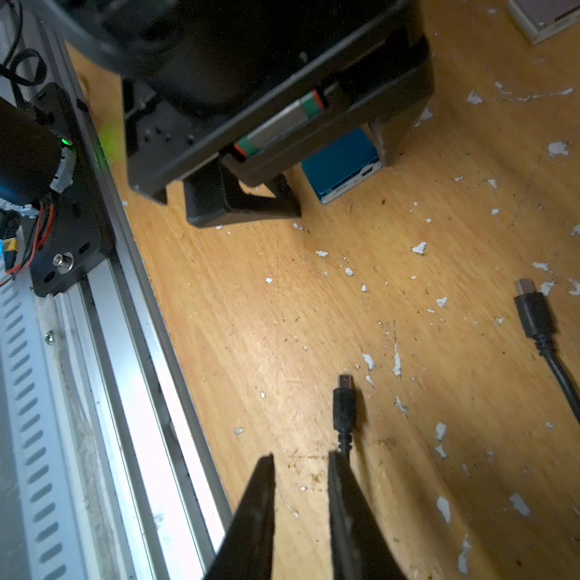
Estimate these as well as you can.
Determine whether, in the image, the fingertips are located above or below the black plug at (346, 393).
below
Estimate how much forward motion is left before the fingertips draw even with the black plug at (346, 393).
58 millimeters
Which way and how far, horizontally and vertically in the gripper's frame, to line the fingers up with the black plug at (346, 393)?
25 millimeters right, 26 millimeters down
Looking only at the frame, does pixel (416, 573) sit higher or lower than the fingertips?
lower
